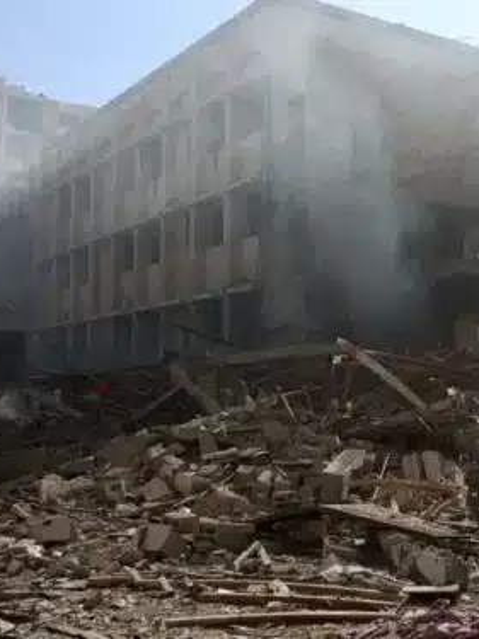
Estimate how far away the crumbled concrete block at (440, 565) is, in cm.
620.7
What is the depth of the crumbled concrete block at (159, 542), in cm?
735.9
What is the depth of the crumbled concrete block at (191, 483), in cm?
957.8
